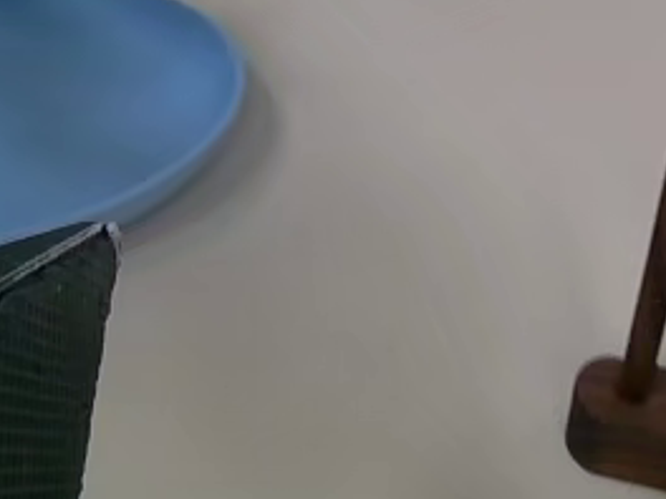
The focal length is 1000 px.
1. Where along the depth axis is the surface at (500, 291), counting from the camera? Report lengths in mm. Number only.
297
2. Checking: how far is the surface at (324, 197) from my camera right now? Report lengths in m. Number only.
0.332
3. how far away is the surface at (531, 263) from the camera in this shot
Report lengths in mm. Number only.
306
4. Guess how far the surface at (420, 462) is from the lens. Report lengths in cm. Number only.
24.7
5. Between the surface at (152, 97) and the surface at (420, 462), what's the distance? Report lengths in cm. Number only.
18.7
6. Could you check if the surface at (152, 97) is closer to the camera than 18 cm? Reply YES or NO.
NO
